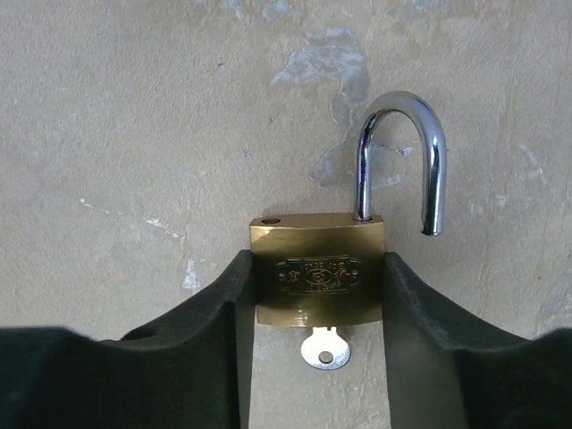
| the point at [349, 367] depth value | 6.4 inches |
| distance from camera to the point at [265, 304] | 5.5 inches |
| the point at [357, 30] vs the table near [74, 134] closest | the point at [357, 30] |
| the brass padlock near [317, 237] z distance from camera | 5.3 inches |
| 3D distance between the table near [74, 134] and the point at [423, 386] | 5.7 inches |
